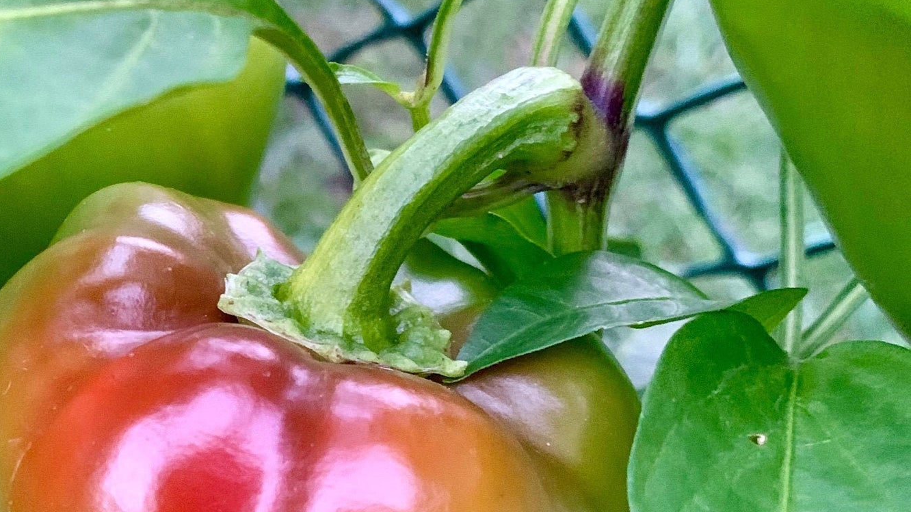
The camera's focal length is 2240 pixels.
Question: Along whichever side is longest, how long is the pepper stem at (402,212) (inches)? Round it.
Answer: 2

